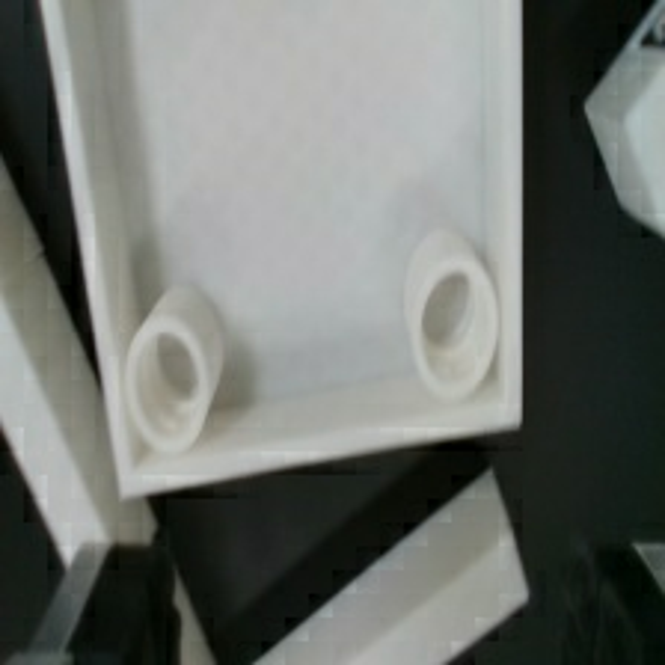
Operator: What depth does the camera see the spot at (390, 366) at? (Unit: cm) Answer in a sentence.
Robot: The spot at (390, 366) sits about 21.3 cm away.
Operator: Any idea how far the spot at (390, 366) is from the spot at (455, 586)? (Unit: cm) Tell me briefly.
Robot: Somewhere around 6.1 cm.
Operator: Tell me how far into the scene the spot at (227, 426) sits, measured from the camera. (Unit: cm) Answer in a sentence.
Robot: It's about 20.6 cm away.
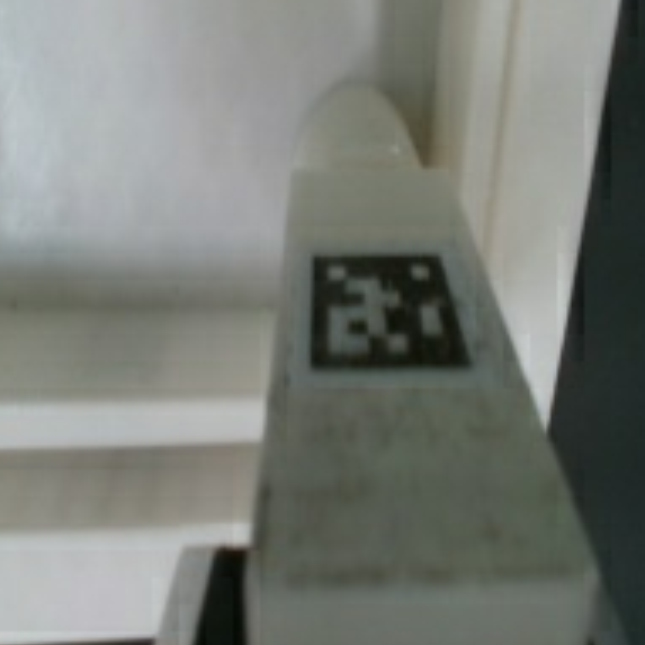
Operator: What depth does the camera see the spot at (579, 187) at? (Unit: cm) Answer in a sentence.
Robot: The spot at (579, 187) sits about 11.6 cm away.
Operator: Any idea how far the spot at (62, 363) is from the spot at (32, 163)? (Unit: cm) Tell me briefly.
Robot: Somewhere around 2.8 cm.
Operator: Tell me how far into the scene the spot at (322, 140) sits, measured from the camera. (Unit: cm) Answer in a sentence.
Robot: It's about 12.2 cm away.
